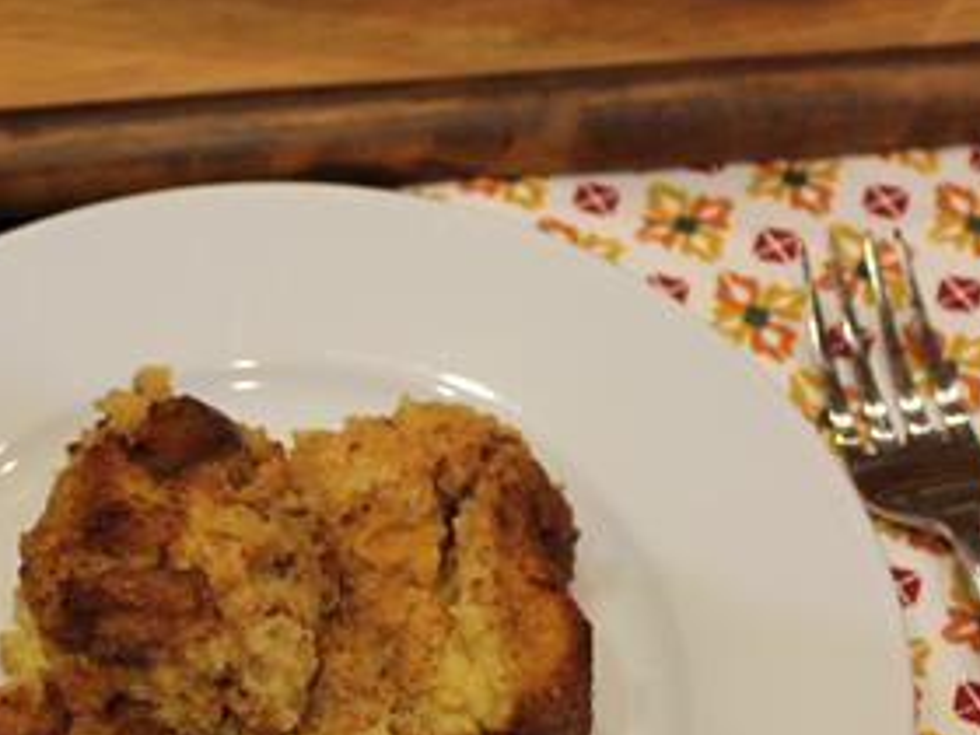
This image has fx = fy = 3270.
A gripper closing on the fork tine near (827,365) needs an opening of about 3 mm.
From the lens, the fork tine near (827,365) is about 540 mm away.
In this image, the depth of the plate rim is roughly 535 mm.
